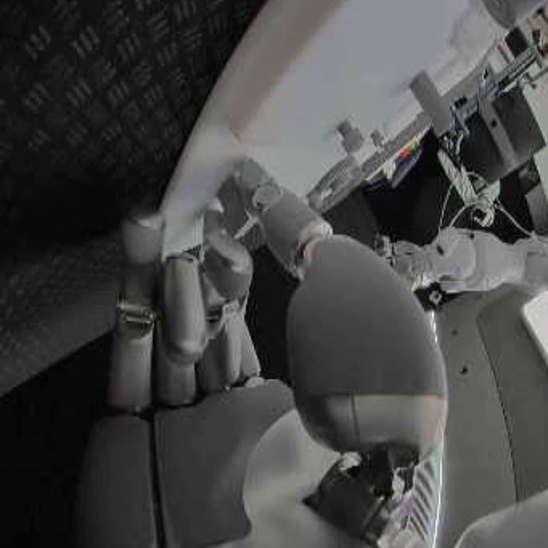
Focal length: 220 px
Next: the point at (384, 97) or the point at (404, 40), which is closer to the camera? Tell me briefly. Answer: The closer one is the point at (404, 40).
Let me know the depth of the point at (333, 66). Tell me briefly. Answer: Roughly 6.3 cm from the viewpoint.
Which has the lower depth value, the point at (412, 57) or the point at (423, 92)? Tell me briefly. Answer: The point at (412, 57) is in front.
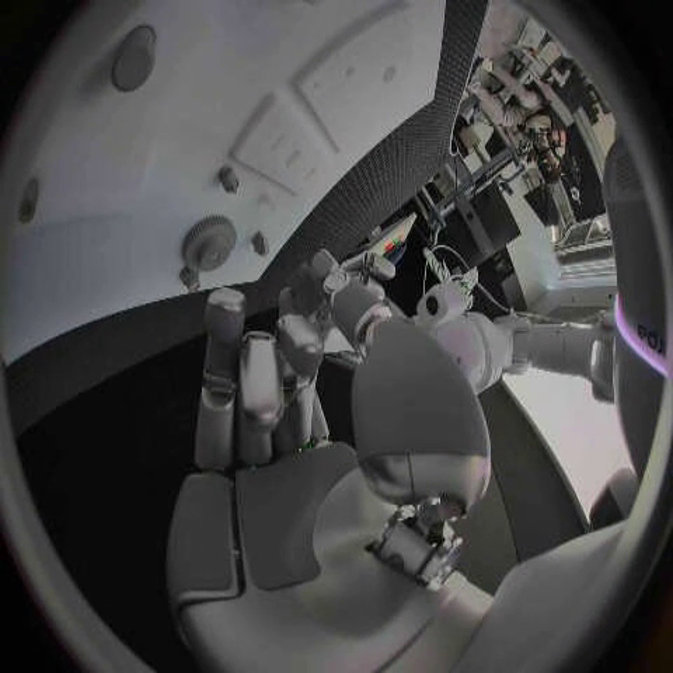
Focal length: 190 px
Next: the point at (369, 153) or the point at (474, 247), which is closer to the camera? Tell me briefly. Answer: The closer one is the point at (369, 153).
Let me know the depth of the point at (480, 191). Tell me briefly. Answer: Roughly 80.8 cm from the viewpoint.
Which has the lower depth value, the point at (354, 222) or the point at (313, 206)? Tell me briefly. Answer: The point at (313, 206) is in front.
